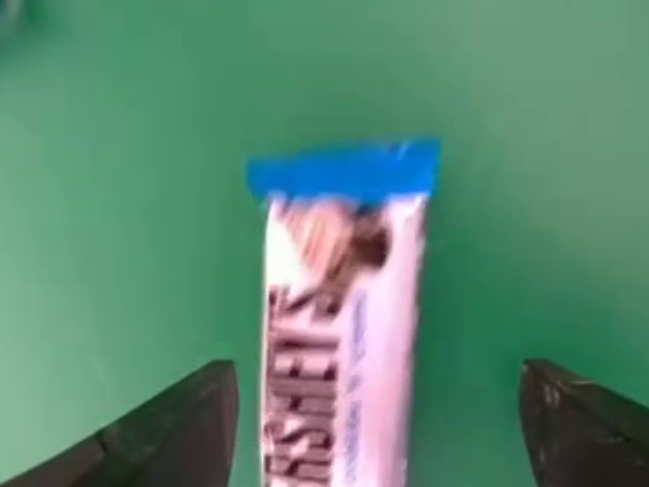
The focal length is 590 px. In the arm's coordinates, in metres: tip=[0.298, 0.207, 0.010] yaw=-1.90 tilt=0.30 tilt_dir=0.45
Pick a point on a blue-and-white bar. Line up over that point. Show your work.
Blue-and-white bar: at (331, 377)
Going straight down, the gripper lands at: (381, 386)
Offset right in the picture ≈ -0.009 m
Offset up in the picture ≈ 0.001 m
Picture right, in the arm's axes = (cos(yaw), sin(yaw)) = (cos(-1.90), sin(-1.90)) = (-0.323, -0.946)
Picture up, in the arm's axes = (-sin(yaw), cos(yaw)) = (0.946, -0.323)
Move = offset right × picture right + offset up × picture up = -0.009 × (-0.323, -0.946) + 0.001 × (0.946, -0.323) = (0.004, 0.008) m
New position = tip + move = (0.298, 0.207) + (0.004, 0.008) = (0.302, 0.215) m
Distance to move = √(0.004² + 0.008²) = 0.009 m
Lined up before the move (within 0.02 m)? 0.009 < 0.02, so yes
